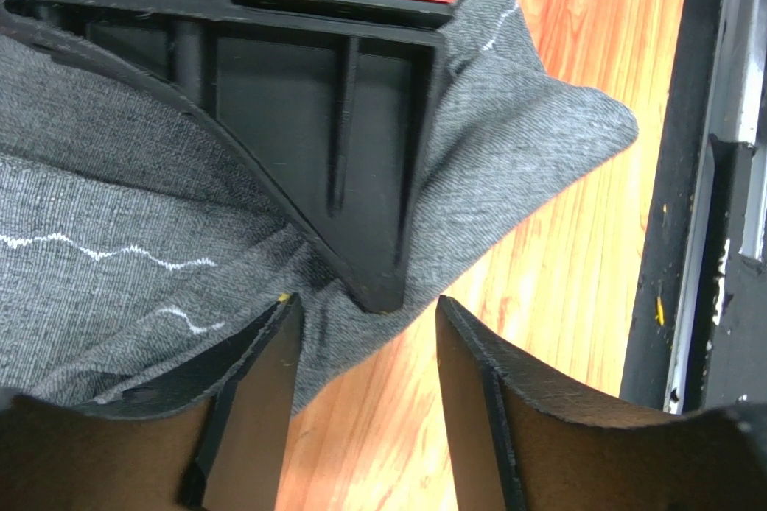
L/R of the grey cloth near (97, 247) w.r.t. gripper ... Left
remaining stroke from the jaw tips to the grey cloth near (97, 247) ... 1.0 inches
